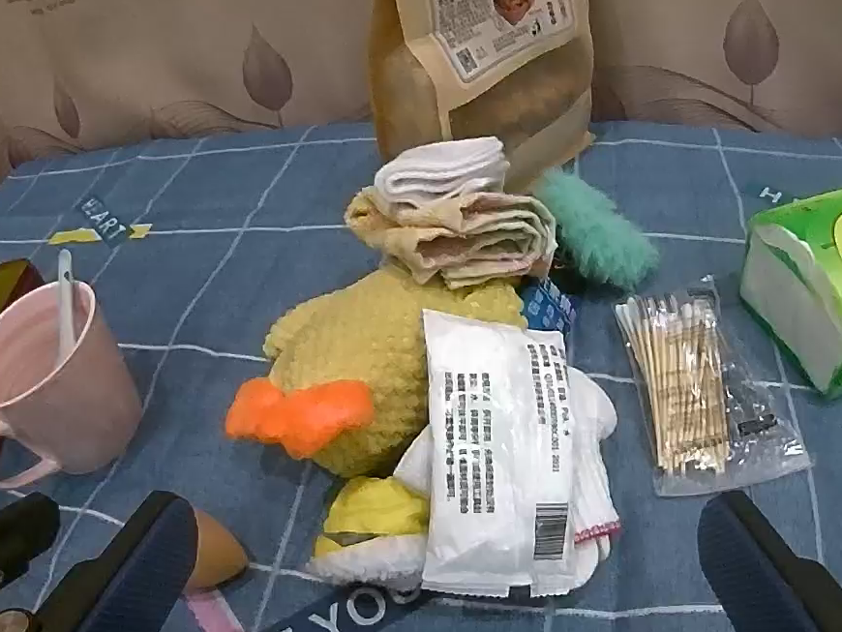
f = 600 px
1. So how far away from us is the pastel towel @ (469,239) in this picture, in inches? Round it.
From where the picture was taken, the pastel towel @ (469,239) is about 10 inches away.
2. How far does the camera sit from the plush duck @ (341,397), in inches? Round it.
The z-distance from the camera to the plush duck @ (341,397) is 9 inches.
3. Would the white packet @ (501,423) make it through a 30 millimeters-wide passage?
nope
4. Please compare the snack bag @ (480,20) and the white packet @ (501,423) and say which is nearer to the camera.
Between the snack bag @ (480,20) and the white packet @ (501,423), the one more in the foreground is the white packet.
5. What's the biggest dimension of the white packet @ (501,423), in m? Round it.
The overall length of the white packet @ (501,423) works out to 0.10 meters.
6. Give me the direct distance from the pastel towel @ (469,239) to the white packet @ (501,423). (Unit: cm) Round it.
As the crow flies, the pastel towel @ (469,239) to the white packet @ (501,423) is 9 centimeters.
